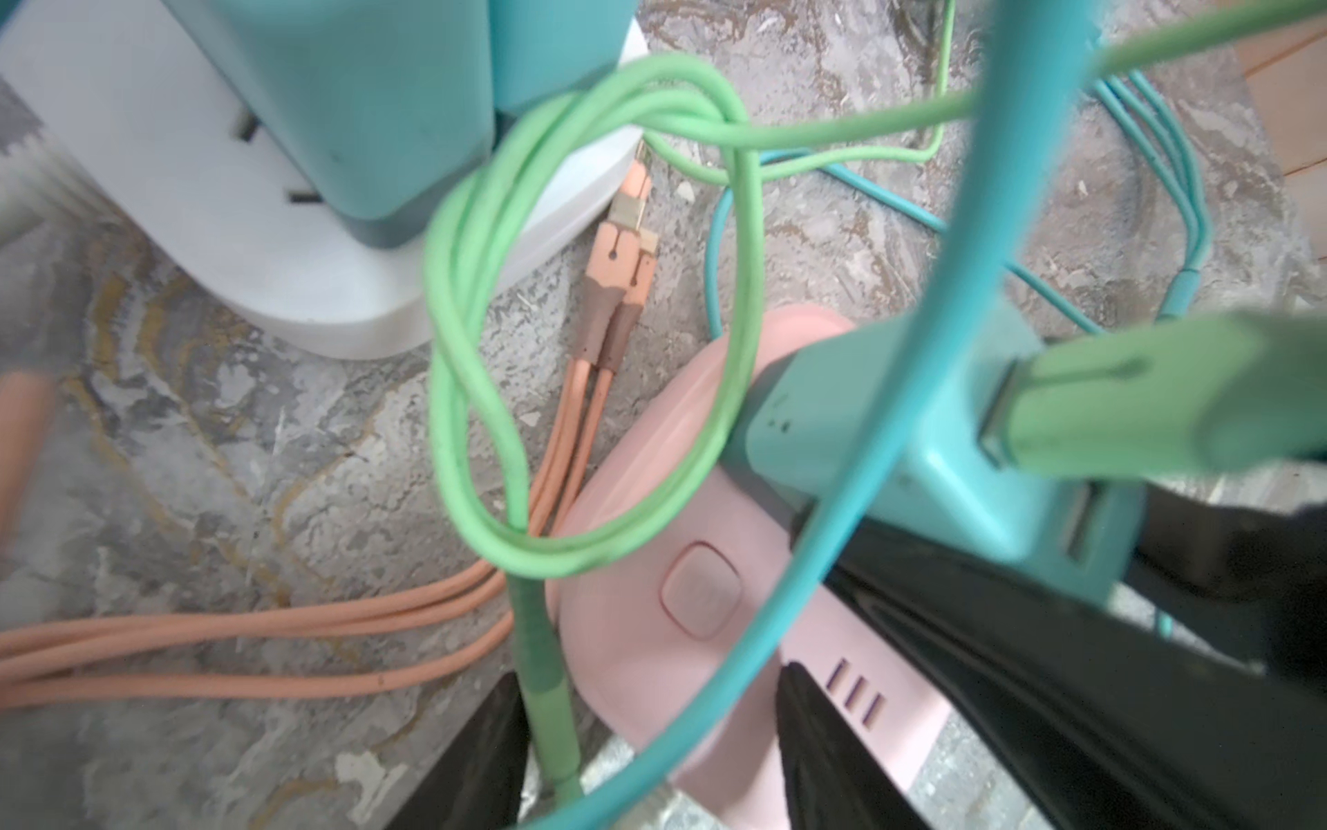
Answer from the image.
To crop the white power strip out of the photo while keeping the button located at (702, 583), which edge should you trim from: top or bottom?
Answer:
top
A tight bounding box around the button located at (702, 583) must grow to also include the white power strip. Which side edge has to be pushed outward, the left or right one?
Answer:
left
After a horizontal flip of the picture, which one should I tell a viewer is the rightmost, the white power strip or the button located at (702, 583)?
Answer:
the white power strip
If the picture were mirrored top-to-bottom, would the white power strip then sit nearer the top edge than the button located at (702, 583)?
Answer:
no
